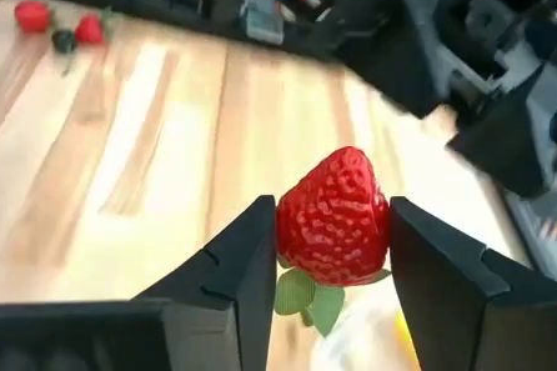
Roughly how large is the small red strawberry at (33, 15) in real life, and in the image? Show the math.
Real size ≈ 3.2 cm
Opposite edges: (33, 0), (33, 31)
Apparent size = 31 - 0 = 31 px
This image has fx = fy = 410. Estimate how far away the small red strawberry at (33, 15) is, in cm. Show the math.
Depth = focal length · real size / apparent size = 410 · 3.2 / 31 = 42.3 cm
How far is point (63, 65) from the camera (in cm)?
41.7
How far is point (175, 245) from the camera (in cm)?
32.8
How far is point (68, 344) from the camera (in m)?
0.035
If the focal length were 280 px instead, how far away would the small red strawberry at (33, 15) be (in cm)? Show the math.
Depth = focal length · real size / apparent size = 280 · 3.2 / 31 = 28.9 cm
